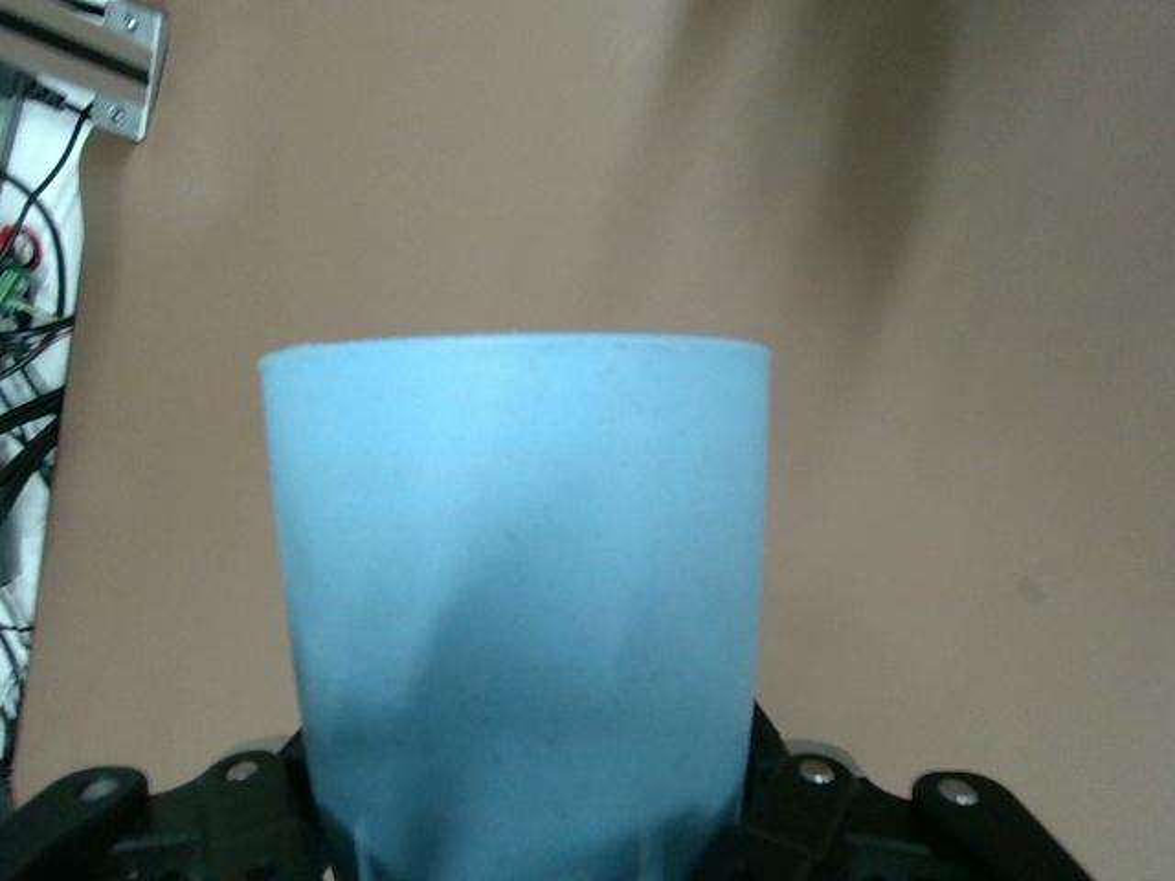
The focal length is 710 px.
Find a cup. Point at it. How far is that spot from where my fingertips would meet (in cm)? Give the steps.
Where the fingertips would meet: at (548, 717), depth: about 16.4 cm
Cup: at (520, 514), depth: about 8.9 cm
Forward = object depth - fingertip depth = 8.9 - 16.4 = -7.5 cm
Right of the fingertips: about 0.1 cm
Down from the fingertips: about -5.4 cm
Total distance = sqrt(forward^2 + right^2 + down^2) = sqrt((-7.5)^2 + 0.1^2 + (-5.4)^2) = 9.2 cm
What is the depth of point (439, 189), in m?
0.45
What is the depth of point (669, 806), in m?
0.10
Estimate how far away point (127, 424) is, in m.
0.52
